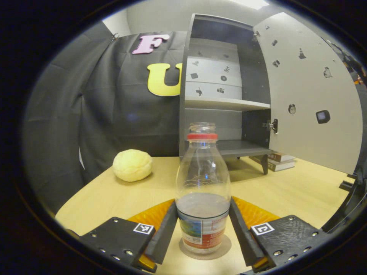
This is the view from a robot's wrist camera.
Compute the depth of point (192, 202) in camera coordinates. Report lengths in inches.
4.1
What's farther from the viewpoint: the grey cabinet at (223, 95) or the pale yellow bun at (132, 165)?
grey cabinet
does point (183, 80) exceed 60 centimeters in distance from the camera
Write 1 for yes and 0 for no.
0
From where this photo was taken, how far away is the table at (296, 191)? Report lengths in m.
0.259
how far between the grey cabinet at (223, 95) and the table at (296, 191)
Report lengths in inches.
26.4
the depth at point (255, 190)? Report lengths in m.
0.340
